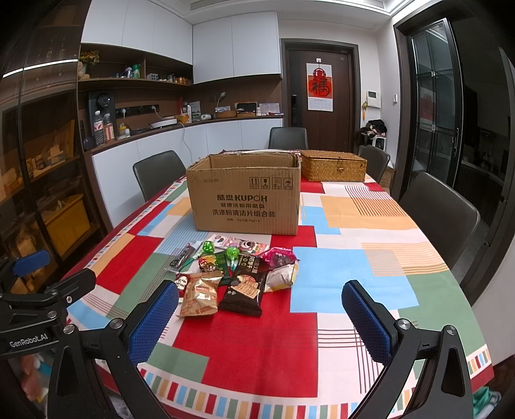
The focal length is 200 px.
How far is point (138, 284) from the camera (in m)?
0.304
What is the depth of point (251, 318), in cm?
25.3
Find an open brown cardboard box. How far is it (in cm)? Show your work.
Pixel: (246, 197)
Opposite edges: (187, 188), (300, 193)
Size in the image = sqrt((300 - 187)^2 + (193 - 188)^2) = 113 px
Physical size: about 22.8 cm
Depth = focal length * physical size / size in the image = 200 * 22.8 / 113 = 40.4 cm
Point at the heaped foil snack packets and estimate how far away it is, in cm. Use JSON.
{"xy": [238, 271], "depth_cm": 31.3}
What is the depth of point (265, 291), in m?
0.291
